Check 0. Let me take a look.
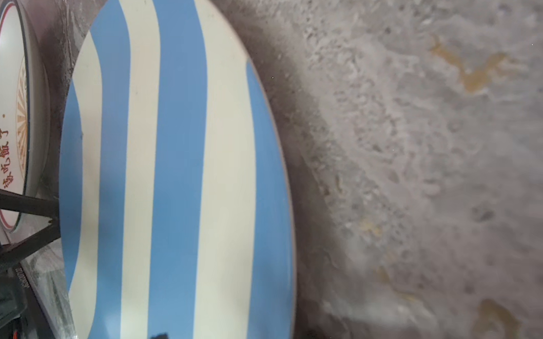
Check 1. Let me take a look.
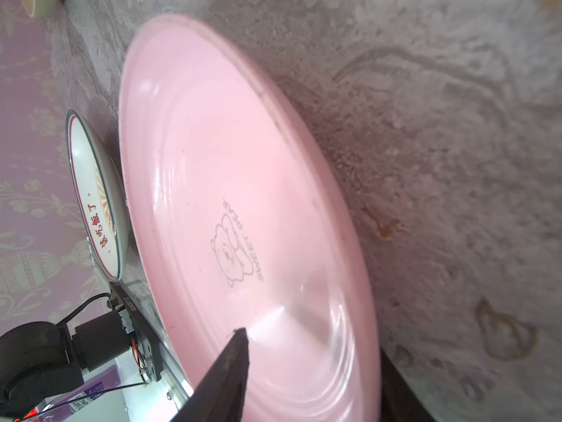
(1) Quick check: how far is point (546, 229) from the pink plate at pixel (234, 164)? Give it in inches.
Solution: 4 inches
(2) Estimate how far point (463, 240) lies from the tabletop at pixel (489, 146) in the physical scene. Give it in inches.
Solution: 1 inch
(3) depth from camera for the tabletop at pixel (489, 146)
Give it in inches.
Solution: 2 inches
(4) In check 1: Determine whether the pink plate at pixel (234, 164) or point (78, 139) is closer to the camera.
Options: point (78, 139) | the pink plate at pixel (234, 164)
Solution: the pink plate at pixel (234, 164)
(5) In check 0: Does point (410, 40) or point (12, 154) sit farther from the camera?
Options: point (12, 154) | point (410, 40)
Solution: point (12, 154)
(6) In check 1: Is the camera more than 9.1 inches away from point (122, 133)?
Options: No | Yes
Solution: No
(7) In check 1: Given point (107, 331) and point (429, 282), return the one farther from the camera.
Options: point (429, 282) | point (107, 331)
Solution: point (107, 331)
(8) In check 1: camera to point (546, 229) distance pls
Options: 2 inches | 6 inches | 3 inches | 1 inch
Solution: 2 inches
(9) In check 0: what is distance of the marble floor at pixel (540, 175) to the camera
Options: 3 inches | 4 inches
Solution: 3 inches
